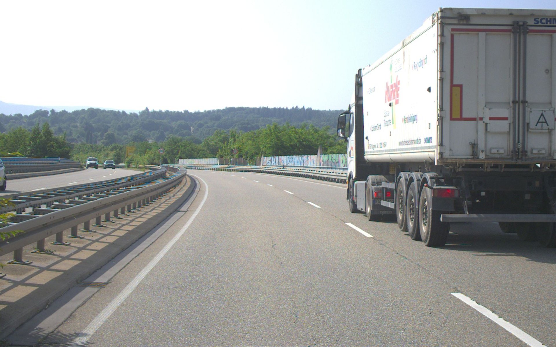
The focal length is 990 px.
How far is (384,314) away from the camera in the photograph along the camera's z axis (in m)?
9.69

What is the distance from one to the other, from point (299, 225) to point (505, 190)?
7352mm

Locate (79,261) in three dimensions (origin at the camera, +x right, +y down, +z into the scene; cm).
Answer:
(-262, 122, 1320)

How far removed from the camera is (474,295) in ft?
36.3

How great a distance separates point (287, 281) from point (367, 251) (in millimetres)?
4203

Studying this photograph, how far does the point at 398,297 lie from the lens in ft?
35.5

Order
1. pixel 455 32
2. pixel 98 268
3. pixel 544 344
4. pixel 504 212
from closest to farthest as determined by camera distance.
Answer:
pixel 544 344 < pixel 98 268 < pixel 455 32 < pixel 504 212

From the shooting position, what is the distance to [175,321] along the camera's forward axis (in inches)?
361

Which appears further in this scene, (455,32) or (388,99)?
(388,99)

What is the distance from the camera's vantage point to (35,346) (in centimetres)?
806

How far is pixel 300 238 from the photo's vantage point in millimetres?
18606

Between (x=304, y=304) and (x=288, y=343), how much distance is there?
2.13 meters

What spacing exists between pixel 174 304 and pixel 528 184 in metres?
7.01

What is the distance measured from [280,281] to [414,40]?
26.0ft

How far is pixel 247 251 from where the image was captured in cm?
1599

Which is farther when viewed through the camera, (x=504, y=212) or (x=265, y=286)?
(x=504, y=212)

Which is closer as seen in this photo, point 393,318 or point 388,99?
point 393,318

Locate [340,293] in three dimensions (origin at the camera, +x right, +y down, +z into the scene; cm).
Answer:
(73, 138, 1110)

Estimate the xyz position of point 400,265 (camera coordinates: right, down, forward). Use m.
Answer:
(1.75, 1.34, 13.98)

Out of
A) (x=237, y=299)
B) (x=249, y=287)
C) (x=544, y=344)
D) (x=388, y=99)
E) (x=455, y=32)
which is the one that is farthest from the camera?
(x=388, y=99)

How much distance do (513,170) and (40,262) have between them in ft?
29.1

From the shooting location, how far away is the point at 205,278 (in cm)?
1238

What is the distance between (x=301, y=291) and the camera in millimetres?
11303
